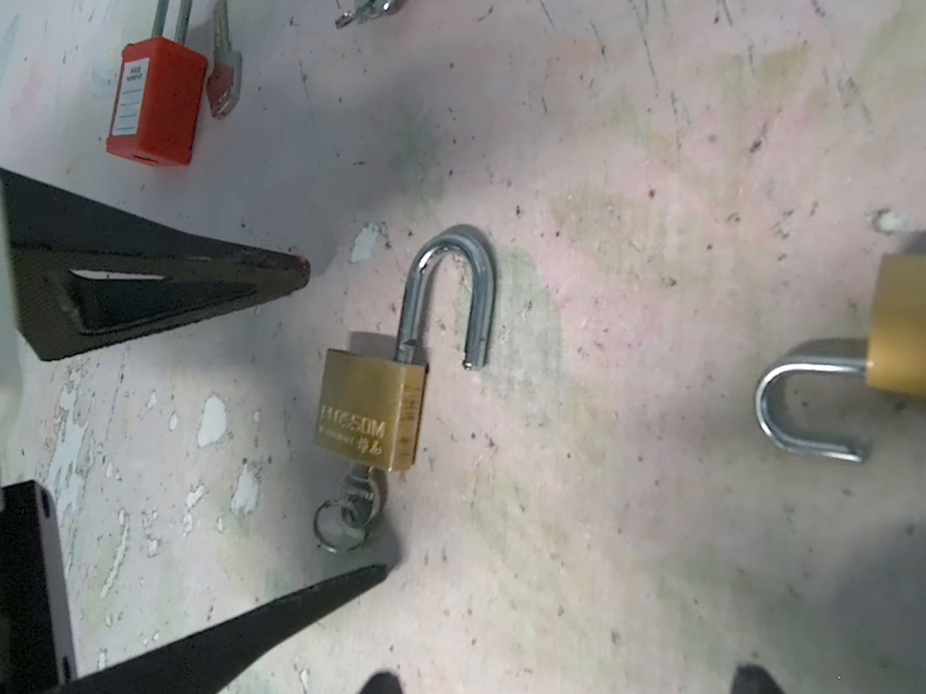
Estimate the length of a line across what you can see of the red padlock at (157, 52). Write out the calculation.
Real span ≈ 3.8 cm
Edge pixels: (125, 47), (209, 62)
Apparent span = √((209 - 125)² + (62 - 47)²) = 85 px
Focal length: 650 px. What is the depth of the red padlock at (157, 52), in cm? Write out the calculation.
Depth = focal length · real span / apparent span = 650 · 3.8 / 85 = 29.1 cm
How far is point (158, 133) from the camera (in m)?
0.271
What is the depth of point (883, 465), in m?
0.109
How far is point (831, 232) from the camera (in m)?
0.118
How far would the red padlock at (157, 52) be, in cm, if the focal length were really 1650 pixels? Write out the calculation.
Depth = focal length · real span / apparent span = 1650 · 3.8 / 85 = 73.8 cm
